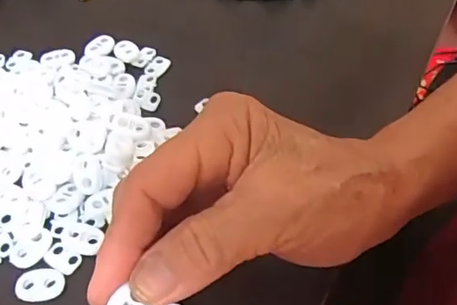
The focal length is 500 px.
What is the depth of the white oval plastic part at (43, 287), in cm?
24.3
